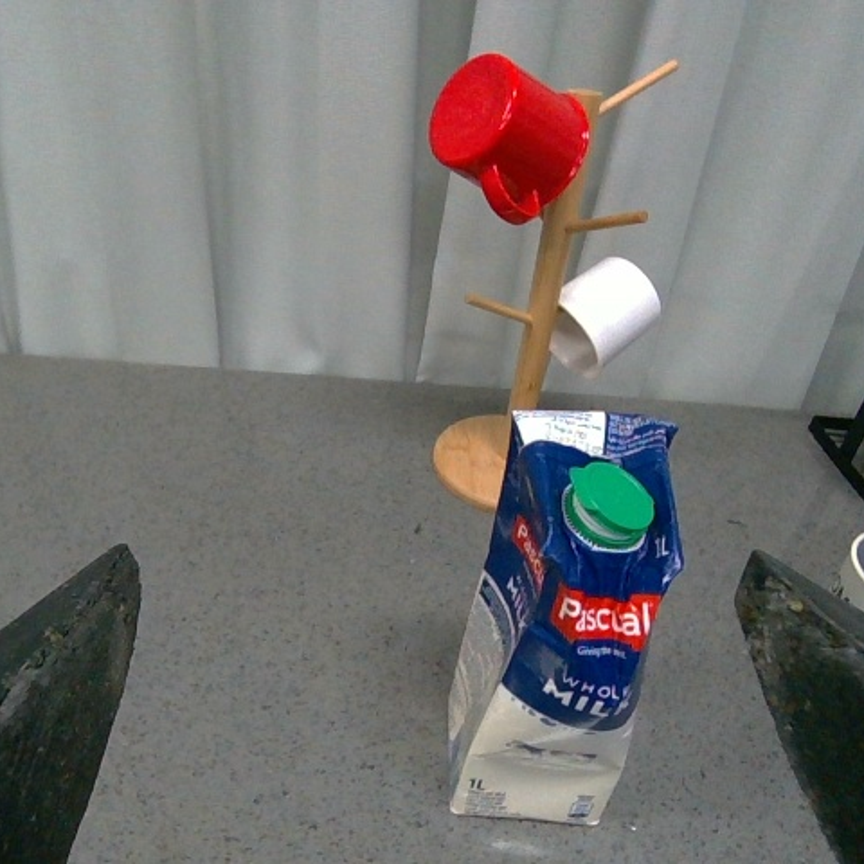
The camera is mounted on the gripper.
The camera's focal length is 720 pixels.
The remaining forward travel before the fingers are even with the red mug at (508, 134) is 34.5 centimetres.
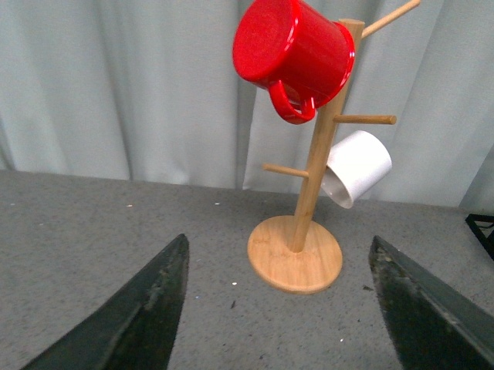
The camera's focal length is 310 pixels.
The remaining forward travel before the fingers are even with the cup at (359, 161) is 22.5 centimetres.
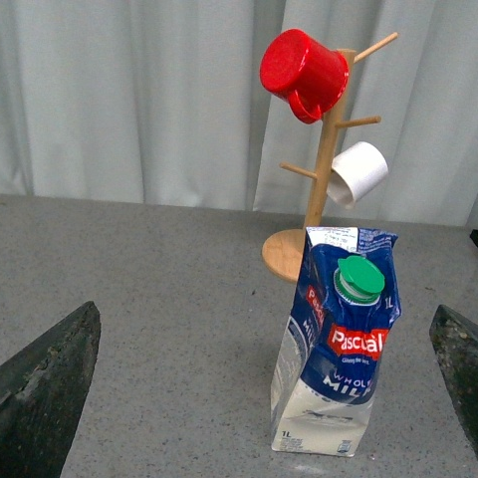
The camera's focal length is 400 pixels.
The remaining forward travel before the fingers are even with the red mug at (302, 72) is 34.5 centimetres.
